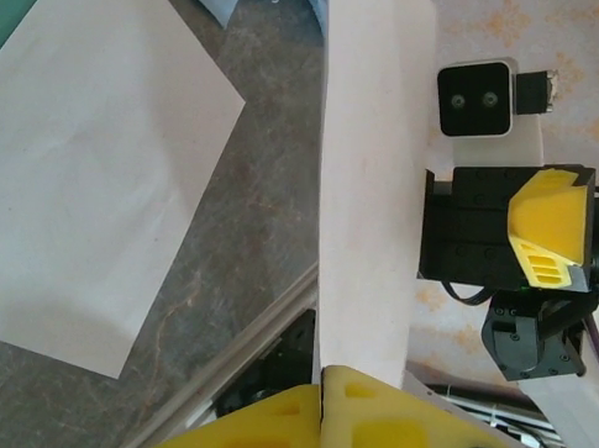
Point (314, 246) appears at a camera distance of 26 inches.
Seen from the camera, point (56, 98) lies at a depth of 14 inches.
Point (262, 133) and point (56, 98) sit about 10 inches from each other.
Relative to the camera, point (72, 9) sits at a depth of 14 inches.
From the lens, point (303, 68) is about 24 inches away.
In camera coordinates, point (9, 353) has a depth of 13 inches.
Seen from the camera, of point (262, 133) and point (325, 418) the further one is point (262, 133).
